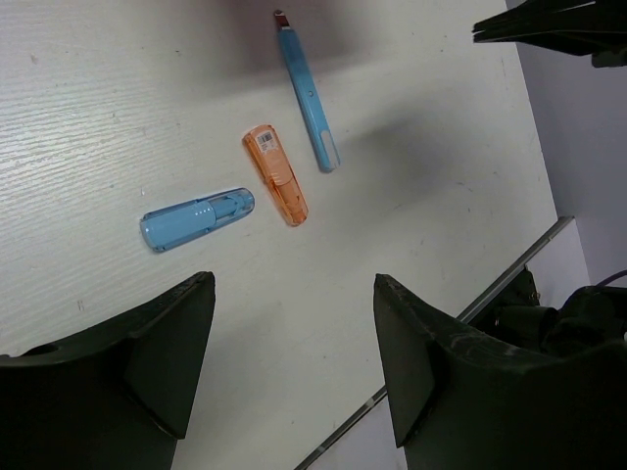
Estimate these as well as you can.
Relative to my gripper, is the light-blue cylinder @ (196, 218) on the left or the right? From what I can see, left.
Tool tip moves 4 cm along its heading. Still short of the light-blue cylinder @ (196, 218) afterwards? Yes
